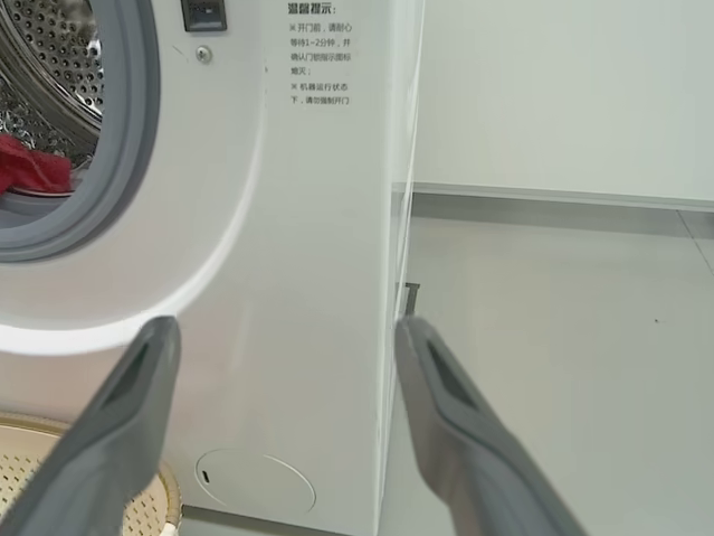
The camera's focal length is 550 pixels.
i need the depth for pixel (339, 349)
Answer in a sentence. Answer: Its depth is about 358 mm.
What's the range from the camera to pixel (219, 83)? Tell me briefly. Answer: 289 mm, roughly.
If you stretched a string from pixel (259, 373) straight to pixel (198, 300), how long would it be? Tell me briefly. Answer: roughly 71 mm
how far is it pixel (2, 392) to pixel (219, 83)
Tell me briefly. Answer: About 338 mm.
Judging from the image, how far is pixel (520, 420) from pixel (339, 349)? Tell me briefly. Answer: Somewhere around 364 mm.
